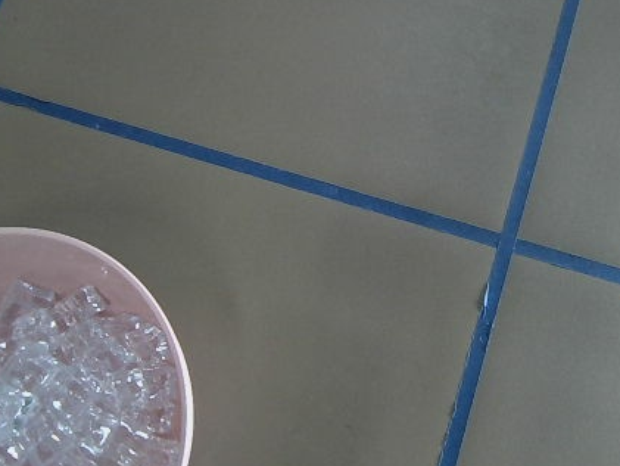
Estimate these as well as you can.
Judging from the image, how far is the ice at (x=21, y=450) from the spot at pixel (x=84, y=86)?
Around 24.5 cm
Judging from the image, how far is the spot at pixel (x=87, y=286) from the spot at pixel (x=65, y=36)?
Around 20.4 cm
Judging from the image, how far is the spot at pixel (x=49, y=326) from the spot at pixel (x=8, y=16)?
Around 24.7 cm
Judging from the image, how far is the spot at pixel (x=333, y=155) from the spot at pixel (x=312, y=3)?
Around 11.8 cm
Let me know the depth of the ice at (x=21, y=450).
Around 38.7 cm
